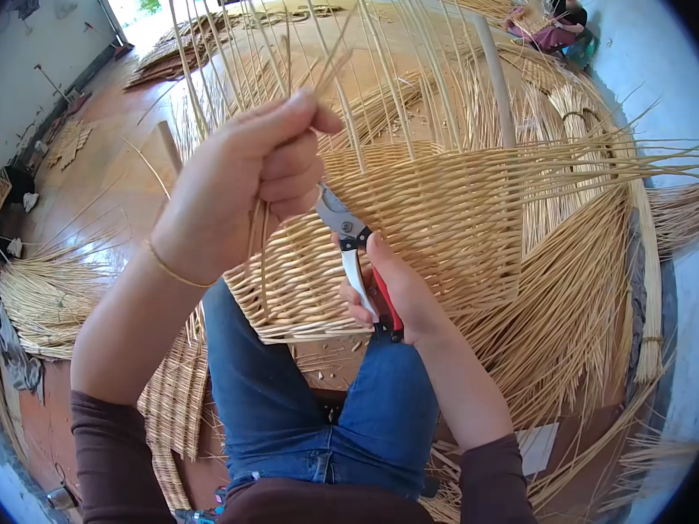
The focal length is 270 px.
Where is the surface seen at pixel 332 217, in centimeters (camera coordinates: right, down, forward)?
(-1.7, -4.7, 28.2)

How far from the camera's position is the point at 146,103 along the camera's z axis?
117.7 cm

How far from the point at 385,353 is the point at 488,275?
208 mm

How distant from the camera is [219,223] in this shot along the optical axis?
12.7 cm

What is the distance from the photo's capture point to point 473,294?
340 mm

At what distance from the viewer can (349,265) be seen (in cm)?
28.1

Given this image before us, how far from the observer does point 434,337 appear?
0.863 ft

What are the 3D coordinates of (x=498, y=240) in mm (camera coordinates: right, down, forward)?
(190, -26, 305)

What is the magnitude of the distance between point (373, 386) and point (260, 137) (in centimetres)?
40.6

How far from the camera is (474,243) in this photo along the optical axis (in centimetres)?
30.8

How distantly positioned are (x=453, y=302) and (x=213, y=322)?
1.203 feet

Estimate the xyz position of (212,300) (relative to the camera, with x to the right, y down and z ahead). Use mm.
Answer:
(-220, 64, 395)

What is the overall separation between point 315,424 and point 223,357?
0.197 metres

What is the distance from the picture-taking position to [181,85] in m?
1.273

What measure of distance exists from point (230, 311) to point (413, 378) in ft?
0.996

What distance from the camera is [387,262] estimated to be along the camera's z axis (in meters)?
0.259

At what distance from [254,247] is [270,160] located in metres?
0.055

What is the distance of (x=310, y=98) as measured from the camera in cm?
13.6
